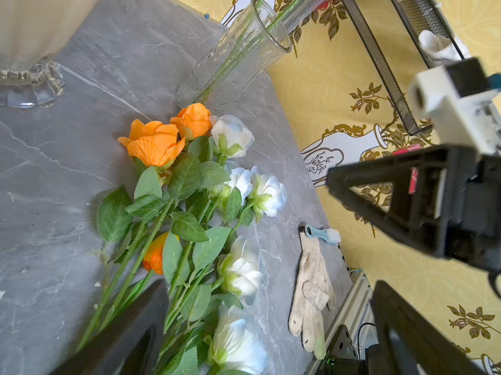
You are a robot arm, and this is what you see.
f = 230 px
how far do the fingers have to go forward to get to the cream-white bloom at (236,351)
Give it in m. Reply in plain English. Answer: In the gripper's forward direction, the gap from the tips to the cream-white bloom at (236,351) measures 0.072 metres.
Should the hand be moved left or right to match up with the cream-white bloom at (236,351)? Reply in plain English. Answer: To center on the cream-white bloom at (236,351), the arm must translate left.
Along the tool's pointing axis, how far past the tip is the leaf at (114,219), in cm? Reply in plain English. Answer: In the pointing direction, the distance still to close between the jaws and the leaf at (114,219) is 13.6 centimetres.
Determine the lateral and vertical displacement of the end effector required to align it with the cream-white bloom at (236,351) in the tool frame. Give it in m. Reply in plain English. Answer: To center the cream-white bloom at (236,351) on the tool axis, the gripper moves 0.032 metres to the left and 0.191 metres down.
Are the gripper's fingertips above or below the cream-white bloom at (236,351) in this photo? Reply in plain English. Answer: In the photo, the gripper's fingertips are above the cream-white bloom at (236,351).
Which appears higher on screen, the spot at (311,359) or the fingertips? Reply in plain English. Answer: In the picture, the fingertips appear higher than the spot at (311,359).
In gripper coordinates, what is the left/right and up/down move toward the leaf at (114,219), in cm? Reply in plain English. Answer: The in-plane displacement from the gripper axis to the leaf at (114,219) amounts to 16.5 centimetres to the left and 7.7 centimetres down.
